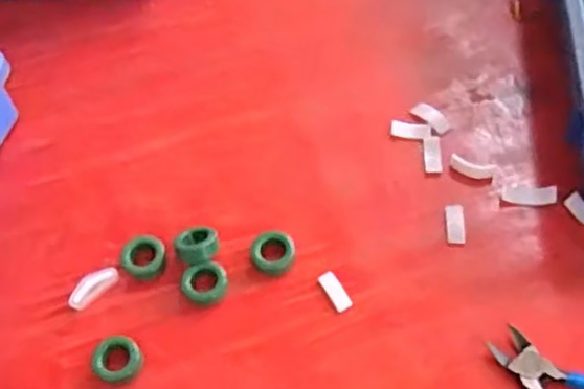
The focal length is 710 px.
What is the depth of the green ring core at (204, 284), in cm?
48.6
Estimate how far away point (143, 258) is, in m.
0.494
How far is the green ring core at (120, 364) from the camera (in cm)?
46.6
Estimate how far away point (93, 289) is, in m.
0.486
